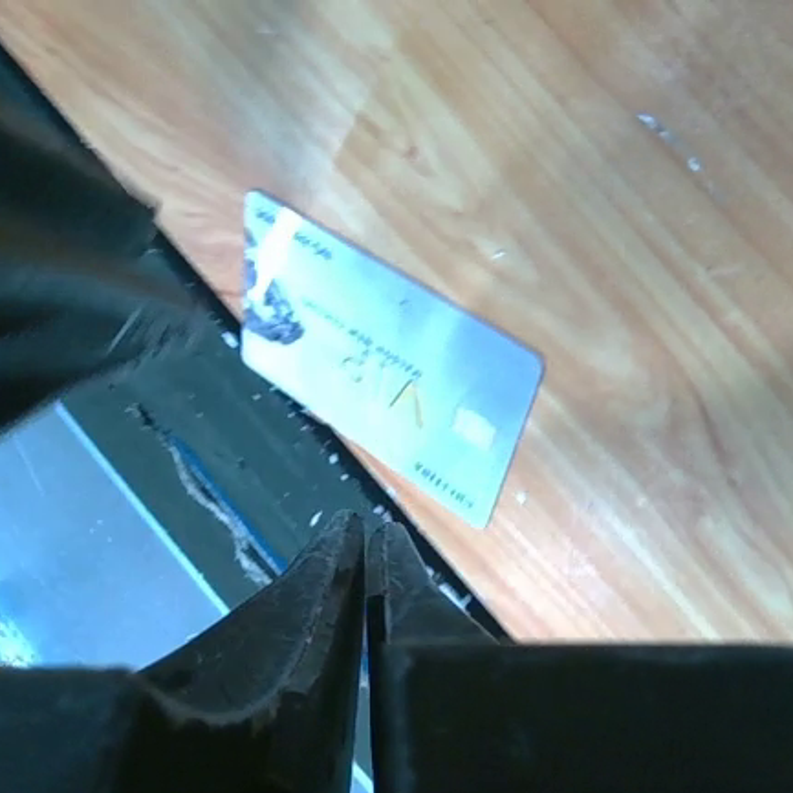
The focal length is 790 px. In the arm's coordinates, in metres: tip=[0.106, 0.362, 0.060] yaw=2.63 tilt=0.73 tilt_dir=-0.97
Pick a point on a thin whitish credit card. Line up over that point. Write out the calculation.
Thin whitish credit card: at (418, 380)
Where the gripper would land: (488, 434)
Gap right in the picture ≈ -0.020 m
Gap up in the picture ≈ 0.007 m
Picture right, in the arm's axes = (cos(yaw), sin(yaw)) = (cos(2.63), sin(2.63)) = (-0.872, 0.490)
Picture up, in the arm's axes = (-sin(yaw), cos(yaw)) = (-0.490, -0.872)
Move = gap right × picture right + gap up × picture up = -0.020 × (-0.872, 0.490) + 0.007 × (-0.490, -0.872) = (0.014, -0.016) m
Target = tip + move = (0.106, 0.362) + (0.014, -0.016) = (0.120, 0.346) m
Length of the move = √(0.014² + (-0.016)²) = 0.021 m
Lined up before the move (within 0.02 m)? 0.021 ≥ 0.02, so no
